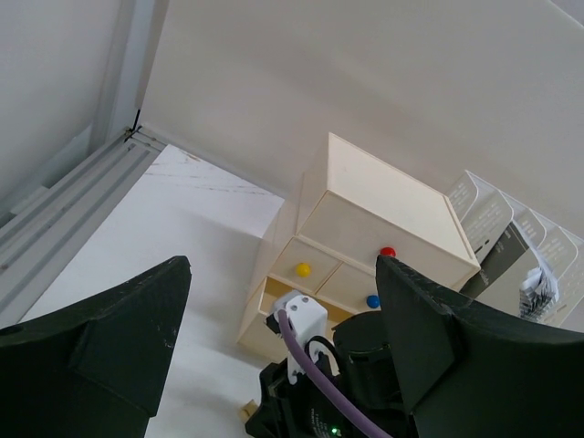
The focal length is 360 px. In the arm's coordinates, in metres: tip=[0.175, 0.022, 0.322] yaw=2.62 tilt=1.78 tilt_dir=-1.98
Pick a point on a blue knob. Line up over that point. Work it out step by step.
Blue knob: at (371, 300)
Spot straight below the gripper: below the image
Offset right in the image ~ 0.231 m
Offset up in the image ~ 0.219 m
Image right, in the arm's axes = (cos(yaw), sin(yaw)) = (cos(2.62), sin(2.62)) = (-0.867, 0.498)
Image up, in the arm's axes = (-sin(yaw), cos(yaw)) = (-0.498, -0.867)
Move = offset right * image right + offset up * image up = 0.231 * (-0.867, 0.498) + 0.219 * (-0.498, -0.867) = (-0.309, -0.075) m
Goal = tip + move = (0.175, 0.022) + (-0.309, -0.075) = (-0.134, -0.053) m
Length of the move = sqrt((-0.309)**2 + (-0.075)**2) = 0.318 m
Already lined up (within 0.02 m)? 0.318 >= 0.02, so no
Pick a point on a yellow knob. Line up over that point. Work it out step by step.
Yellow knob: at (303, 269)
Spot straight below the gripper: below the image
Offset right in the image ~ 0.121 m
Offset up in the image ~ 0.227 m
Image right, in the arm's axes = (cos(yaw), sin(yaw)) = (cos(2.62), sin(2.62)) = (-0.867, 0.498)
Image up, in the arm's axes = (-sin(yaw), cos(yaw)) = (-0.498, -0.867)
Move = offset right * image right + offset up * image up = 0.121 * (-0.867, 0.498) + 0.227 * (-0.498, -0.867) = (-0.218, -0.137) m
Goal = tip + move = (0.175, 0.022) + (-0.218, -0.137) = (-0.043, -0.115) m
Length of the move = sqrt((-0.218)**2 + (-0.137)**2) = 0.257 m
Already lined up (within 0.02 m)? 0.257 >= 0.02, so no
